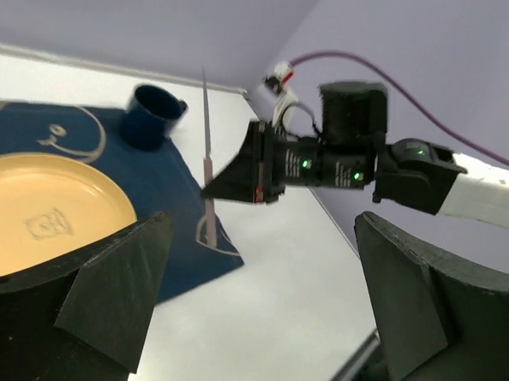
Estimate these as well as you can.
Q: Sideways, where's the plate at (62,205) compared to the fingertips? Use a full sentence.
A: The sideways correction needed to align the end effector with the plate at (62,205) is 27.3cm left.
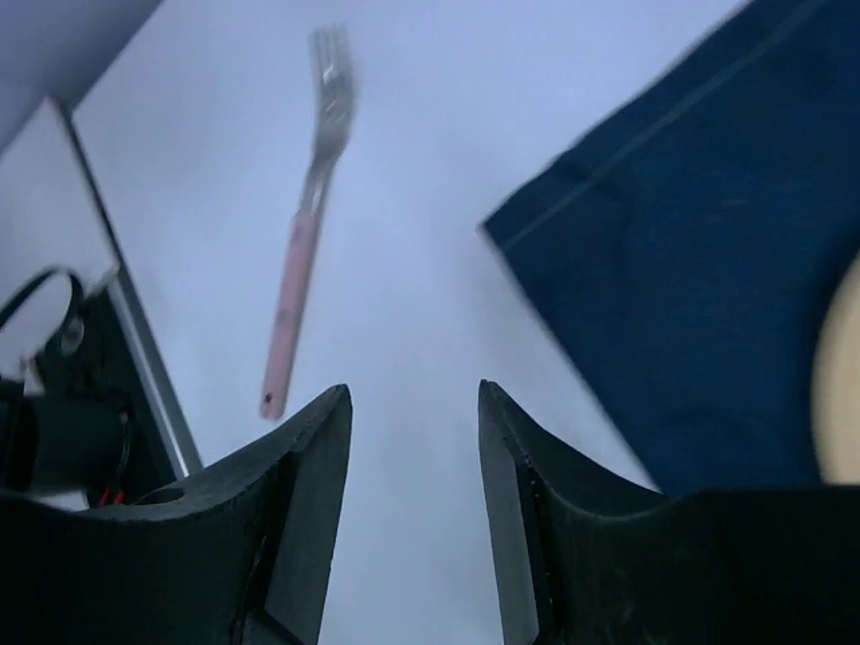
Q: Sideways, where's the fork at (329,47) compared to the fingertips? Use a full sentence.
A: The sideways correction needed to align the end effector with the fork at (329,47) is 5.4cm left.
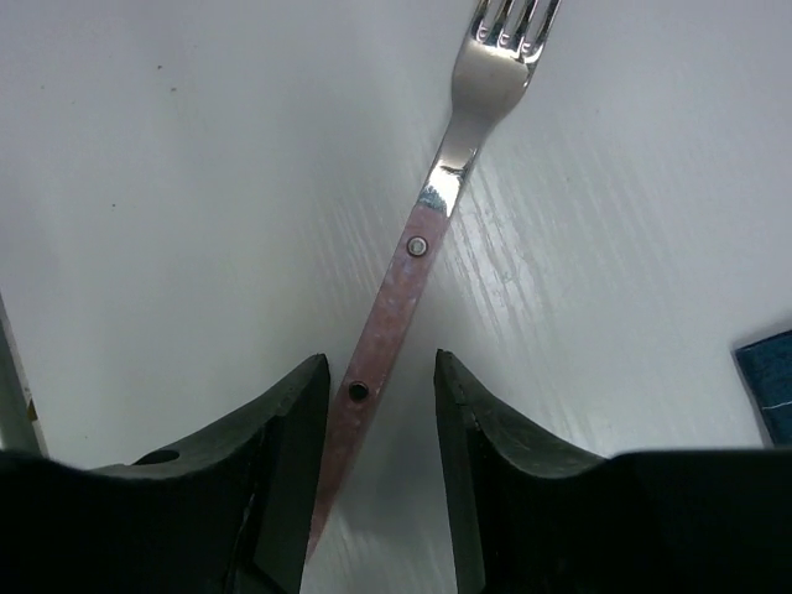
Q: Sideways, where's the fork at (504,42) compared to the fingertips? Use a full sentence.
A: The sideways correction needed to align the end effector with the fork at (504,42) is 3.9cm right.
